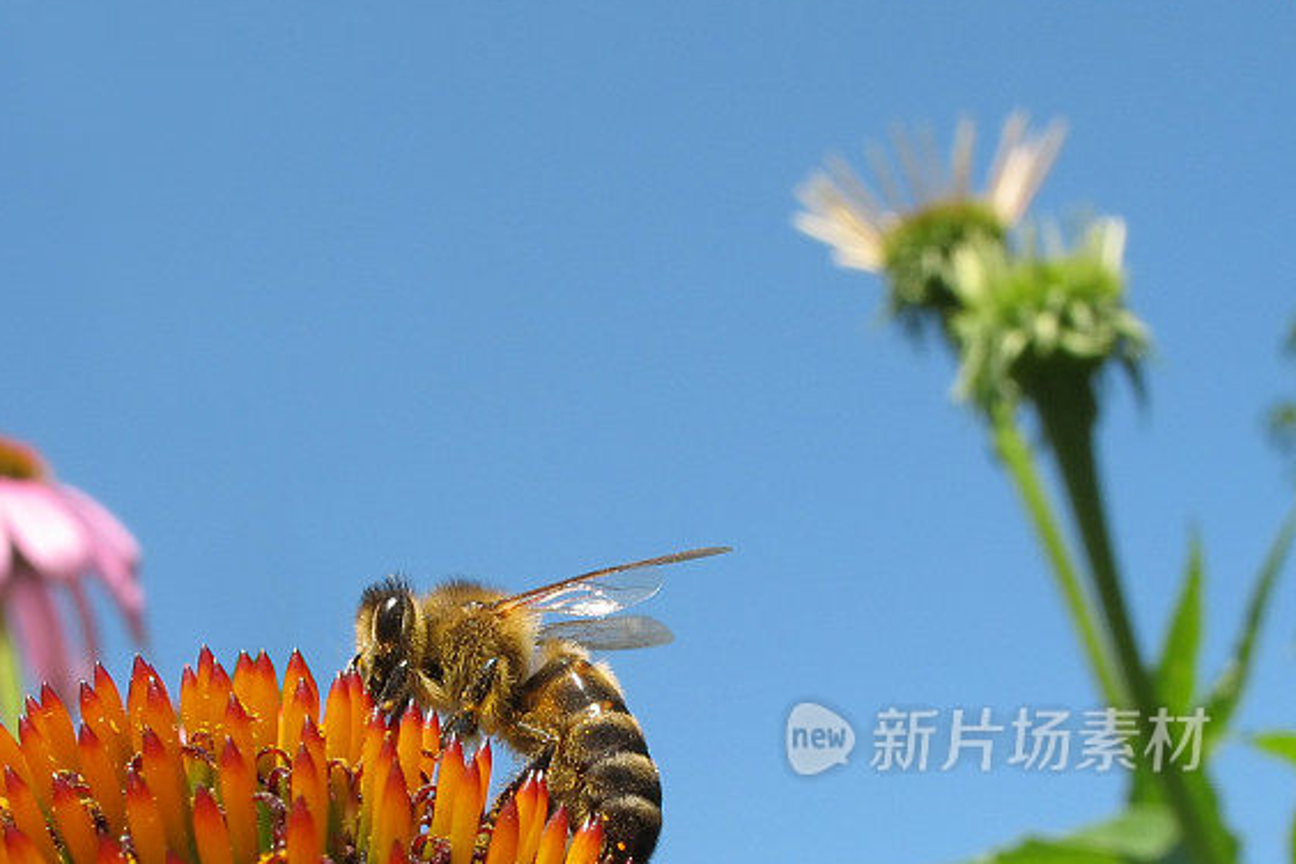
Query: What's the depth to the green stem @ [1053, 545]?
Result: The depth is 46.7 cm.
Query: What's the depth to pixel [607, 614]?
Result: The depth is 31.4 cm.
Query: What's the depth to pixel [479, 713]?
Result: The depth is 29.6 cm.
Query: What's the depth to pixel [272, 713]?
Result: The depth is 25.9 cm.
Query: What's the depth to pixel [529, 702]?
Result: The depth is 29.5 cm.
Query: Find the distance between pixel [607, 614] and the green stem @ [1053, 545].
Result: It comes to 18.1 cm.
